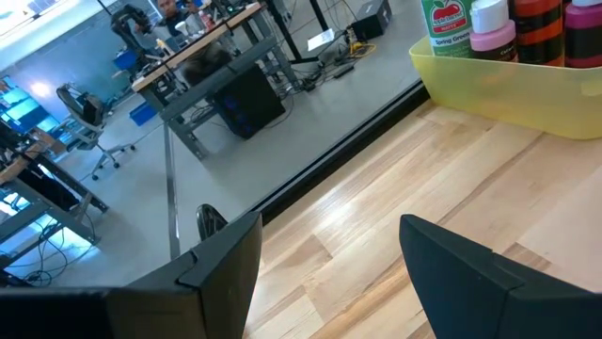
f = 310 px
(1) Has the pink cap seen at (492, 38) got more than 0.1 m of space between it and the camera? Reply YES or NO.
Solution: YES
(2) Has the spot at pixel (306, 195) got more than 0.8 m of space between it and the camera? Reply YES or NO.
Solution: NO
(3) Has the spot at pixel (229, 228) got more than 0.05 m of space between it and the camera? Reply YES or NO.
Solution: YES
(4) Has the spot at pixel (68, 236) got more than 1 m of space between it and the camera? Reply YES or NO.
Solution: YES
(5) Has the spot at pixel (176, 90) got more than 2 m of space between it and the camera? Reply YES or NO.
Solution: YES
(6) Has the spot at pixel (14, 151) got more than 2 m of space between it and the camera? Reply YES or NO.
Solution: YES
